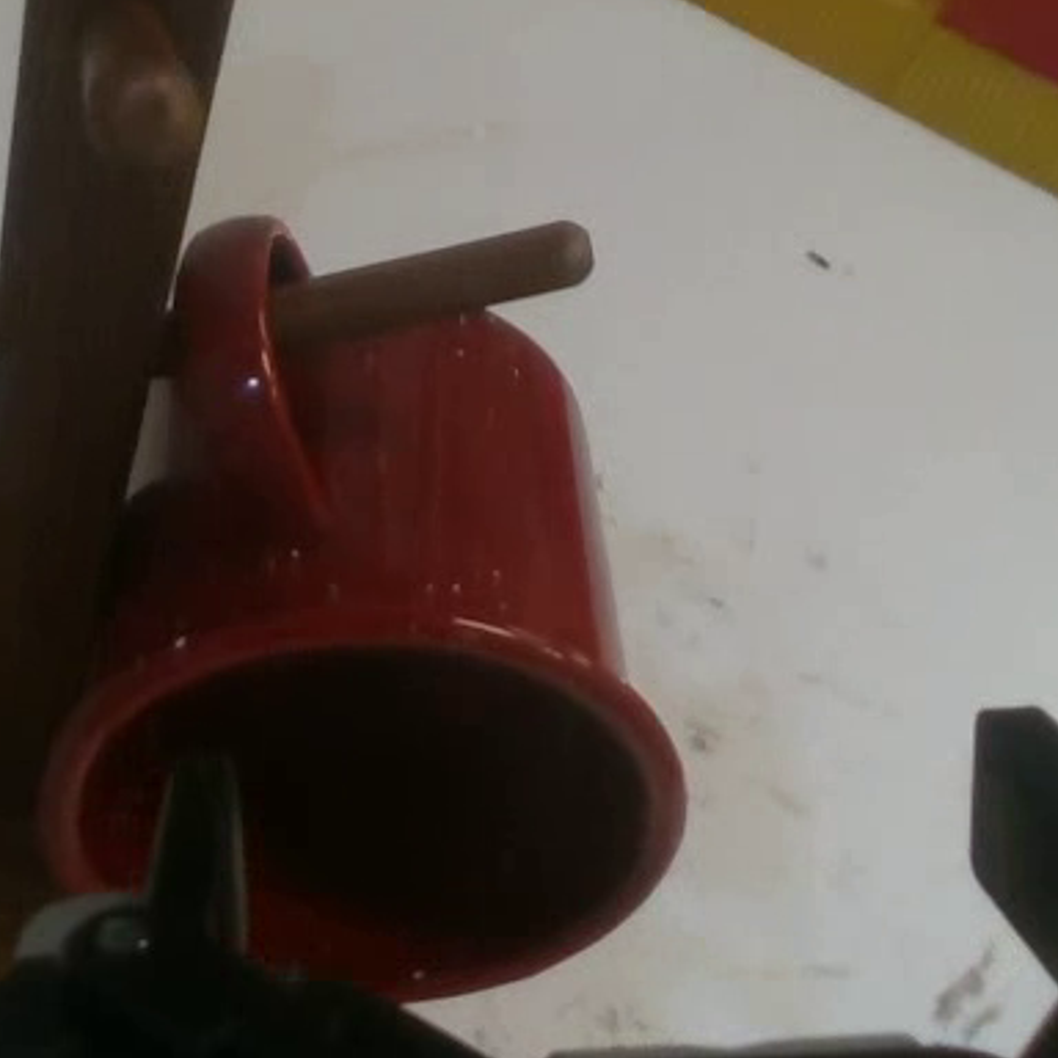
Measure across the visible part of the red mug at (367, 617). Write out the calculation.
Real span ≈ 8.4 cm
Edges: (123, 552), (631, 689)
Apparent span = √((631 - 123)² + (689 - 552)²) = 526 px
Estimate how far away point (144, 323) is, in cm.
23.6
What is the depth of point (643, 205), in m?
0.53
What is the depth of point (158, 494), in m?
0.27
